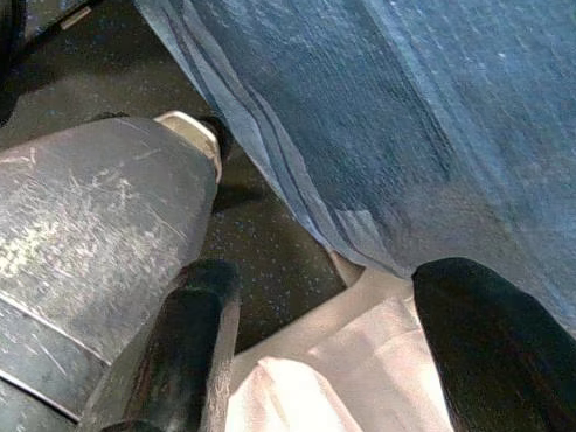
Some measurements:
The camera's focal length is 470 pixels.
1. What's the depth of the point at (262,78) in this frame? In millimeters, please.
About 188 mm.
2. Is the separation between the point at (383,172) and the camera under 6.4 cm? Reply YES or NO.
NO.
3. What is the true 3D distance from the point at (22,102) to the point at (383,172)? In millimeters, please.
Roughly 532 mm in a straight line.
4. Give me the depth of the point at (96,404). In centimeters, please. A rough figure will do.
Estimated at 7 cm.
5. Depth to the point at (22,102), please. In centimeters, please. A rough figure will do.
The depth is 54 cm.
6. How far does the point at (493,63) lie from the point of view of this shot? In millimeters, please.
Close to 95 mm.
